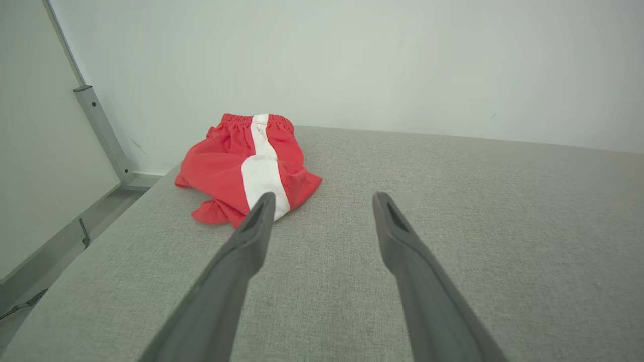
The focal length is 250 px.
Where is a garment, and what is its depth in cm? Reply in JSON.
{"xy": [217, 161], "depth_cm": 27.9}
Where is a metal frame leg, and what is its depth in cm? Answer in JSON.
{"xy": [100, 130], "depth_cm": 67.7}
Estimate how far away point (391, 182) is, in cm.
30.8
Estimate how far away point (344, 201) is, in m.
0.28
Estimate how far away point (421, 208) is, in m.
0.27
